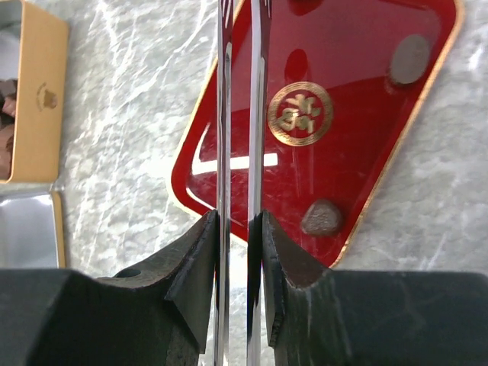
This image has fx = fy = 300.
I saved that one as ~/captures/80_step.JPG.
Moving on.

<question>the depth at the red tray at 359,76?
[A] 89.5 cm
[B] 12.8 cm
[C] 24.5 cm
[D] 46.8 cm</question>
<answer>[C]</answer>
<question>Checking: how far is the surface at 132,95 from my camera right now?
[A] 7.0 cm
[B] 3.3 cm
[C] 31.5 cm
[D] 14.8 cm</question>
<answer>[C]</answer>
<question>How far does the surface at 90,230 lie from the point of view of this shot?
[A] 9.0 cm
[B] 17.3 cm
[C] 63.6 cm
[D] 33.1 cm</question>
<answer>[D]</answer>
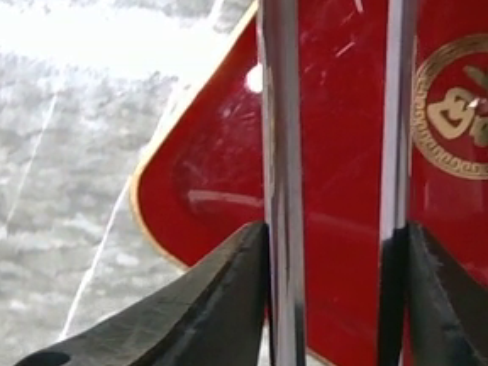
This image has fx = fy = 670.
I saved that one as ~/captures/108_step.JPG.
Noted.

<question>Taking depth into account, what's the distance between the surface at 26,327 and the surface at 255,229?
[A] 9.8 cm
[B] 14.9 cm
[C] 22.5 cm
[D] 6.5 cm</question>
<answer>[C]</answer>
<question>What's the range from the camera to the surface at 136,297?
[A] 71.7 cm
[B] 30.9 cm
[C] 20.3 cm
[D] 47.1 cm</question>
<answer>[B]</answer>
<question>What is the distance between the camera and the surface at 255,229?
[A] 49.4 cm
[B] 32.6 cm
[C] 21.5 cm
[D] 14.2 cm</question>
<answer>[D]</answer>
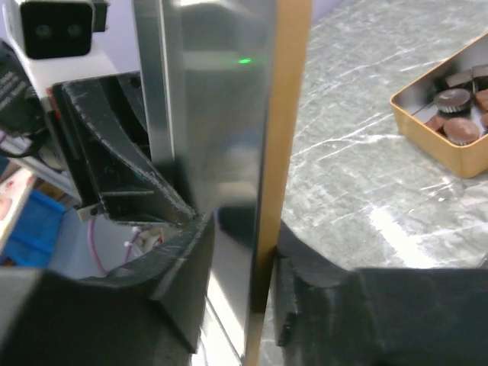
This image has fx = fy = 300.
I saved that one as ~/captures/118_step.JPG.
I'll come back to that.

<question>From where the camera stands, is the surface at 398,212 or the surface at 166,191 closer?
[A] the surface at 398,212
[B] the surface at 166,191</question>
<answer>[B]</answer>
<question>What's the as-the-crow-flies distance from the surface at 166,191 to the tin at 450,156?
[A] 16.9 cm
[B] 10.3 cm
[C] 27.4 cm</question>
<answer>[C]</answer>
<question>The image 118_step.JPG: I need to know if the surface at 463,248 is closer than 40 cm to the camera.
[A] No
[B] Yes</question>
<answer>[B]</answer>
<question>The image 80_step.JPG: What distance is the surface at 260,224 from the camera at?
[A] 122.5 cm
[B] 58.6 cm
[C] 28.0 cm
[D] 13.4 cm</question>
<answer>[D]</answer>
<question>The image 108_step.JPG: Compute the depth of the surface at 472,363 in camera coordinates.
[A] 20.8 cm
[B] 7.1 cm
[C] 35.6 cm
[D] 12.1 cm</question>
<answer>[B]</answer>
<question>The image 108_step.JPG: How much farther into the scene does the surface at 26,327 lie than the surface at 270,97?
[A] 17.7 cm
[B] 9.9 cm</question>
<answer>[A]</answer>
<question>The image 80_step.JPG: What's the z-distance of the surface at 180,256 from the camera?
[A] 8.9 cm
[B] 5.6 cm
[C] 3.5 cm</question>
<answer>[A]</answer>
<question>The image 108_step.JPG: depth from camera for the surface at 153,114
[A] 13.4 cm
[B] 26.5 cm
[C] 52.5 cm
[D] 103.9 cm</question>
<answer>[B]</answer>
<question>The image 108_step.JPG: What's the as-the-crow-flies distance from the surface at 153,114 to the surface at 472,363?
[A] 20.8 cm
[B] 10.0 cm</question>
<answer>[A]</answer>
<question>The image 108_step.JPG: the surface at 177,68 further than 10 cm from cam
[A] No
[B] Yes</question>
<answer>[B]</answer>
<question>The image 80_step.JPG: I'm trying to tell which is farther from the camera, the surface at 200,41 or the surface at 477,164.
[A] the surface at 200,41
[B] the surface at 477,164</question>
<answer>[A]</answer>
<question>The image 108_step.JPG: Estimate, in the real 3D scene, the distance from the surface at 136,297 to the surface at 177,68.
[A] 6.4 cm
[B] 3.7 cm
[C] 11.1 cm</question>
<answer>[C]</answer>
